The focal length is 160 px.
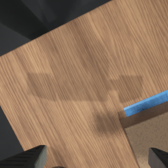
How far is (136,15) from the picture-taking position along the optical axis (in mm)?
234

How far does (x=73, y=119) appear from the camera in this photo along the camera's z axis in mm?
249

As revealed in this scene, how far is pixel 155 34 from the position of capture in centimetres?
23.5

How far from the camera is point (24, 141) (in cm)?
25.5

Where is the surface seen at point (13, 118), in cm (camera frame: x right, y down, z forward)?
(-11.1, 5.5, 25.3)

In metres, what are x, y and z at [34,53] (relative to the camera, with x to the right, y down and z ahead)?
(-0.075, -0.047, 0.244)

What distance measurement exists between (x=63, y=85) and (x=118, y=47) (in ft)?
0.334

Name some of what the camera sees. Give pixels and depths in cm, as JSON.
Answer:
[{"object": "box", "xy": [159, 134], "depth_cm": 20.5}]

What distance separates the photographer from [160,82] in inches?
9.45

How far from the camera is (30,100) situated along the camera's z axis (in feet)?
0.820

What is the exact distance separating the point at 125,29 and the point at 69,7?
717 mm

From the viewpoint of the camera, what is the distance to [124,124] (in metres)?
0.219

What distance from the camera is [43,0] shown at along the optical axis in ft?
2.816
